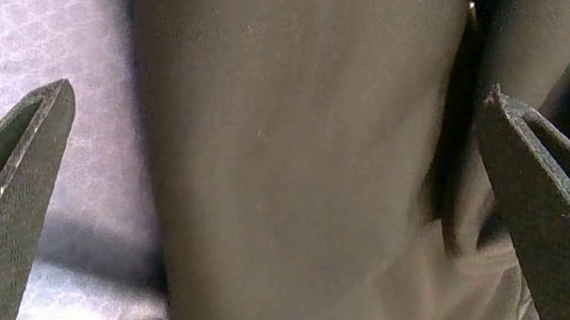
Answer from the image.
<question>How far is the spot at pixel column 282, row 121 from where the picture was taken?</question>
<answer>The depth of the spot at pixel column 282, row 121 is 7.8 in.</answer>
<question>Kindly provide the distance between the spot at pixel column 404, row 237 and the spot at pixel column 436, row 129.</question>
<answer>In the real scene, the spot at pixel column 404, row 237 and the spot at pixel column 436, row 129 are separated by 2.2 in, point to point.</answer>
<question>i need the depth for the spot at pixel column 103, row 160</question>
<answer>The photo places the spot at pixel column 103, row 160 at a depth of 7.1 in.</answer>
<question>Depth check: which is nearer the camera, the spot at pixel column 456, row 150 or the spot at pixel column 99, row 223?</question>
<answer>Of the two, the spot at pixel column 456, row 150 and the spot at pixel column 99, row 223, the one nearest the camera is the spot at pixel column 99, row 223.</answer>
